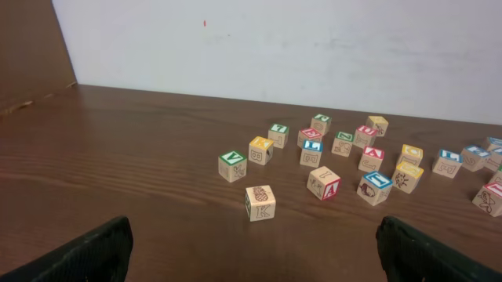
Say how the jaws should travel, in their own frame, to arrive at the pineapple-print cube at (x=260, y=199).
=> right by 0.4 inches, then down by 4.7 inches, then forward by 6.5 inches
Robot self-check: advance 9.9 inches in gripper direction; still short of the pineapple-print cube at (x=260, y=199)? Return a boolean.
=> false
